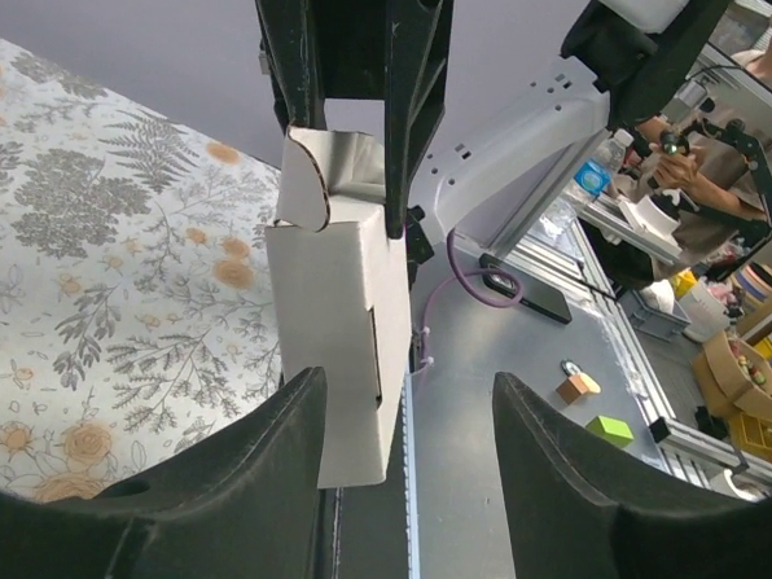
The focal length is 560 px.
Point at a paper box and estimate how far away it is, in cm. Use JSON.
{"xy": [334, 258], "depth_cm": 14.9}
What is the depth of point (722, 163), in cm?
144.2
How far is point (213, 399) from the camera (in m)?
0.428
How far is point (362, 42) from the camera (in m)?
0.225
